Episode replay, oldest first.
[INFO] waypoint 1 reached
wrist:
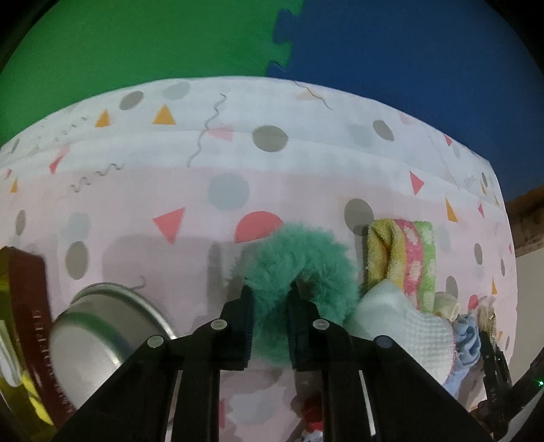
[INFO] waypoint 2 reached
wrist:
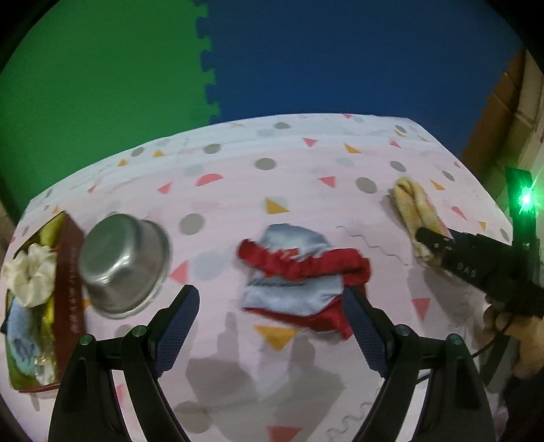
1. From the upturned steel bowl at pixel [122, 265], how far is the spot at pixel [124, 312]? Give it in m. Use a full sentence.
The vector from the upturned steel bowl at pixel [122, 265] to the spot at pixel [124, 312] has a length of 0.052 m.
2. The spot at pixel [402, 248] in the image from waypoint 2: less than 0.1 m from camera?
nope
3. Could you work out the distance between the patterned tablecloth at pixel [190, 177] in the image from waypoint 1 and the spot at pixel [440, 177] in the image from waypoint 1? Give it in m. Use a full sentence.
The direct distance between the patterned tablecloth at pixel [190, 177] in the image from waypoint 1 and the spot at pixel [440, 177] in the image from waypoint 1 works out to 0.293 m.
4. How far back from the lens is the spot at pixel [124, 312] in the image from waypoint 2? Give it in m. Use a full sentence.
The distance between the lens and the spot at pixel [124, 312] in the image from waypoint 2 is 0.160 m.
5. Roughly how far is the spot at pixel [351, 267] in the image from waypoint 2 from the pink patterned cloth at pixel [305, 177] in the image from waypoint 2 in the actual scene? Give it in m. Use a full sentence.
From the spot at pixel [351, 267] in the image from waypoint 2 to the pink patterned cloth at pixel [305, 177] in the image from waypoint 2 it is 0.157 m.
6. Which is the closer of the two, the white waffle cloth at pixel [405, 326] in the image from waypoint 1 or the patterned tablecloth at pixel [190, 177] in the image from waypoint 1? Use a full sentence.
The nearer to the camera, of the white waffle cloth at pixel [405, 326] in the image from waypoint 1 and the patterned tablecloth at pixel [190, 177] in the image from waypoint 1, is the white waffle cloth.
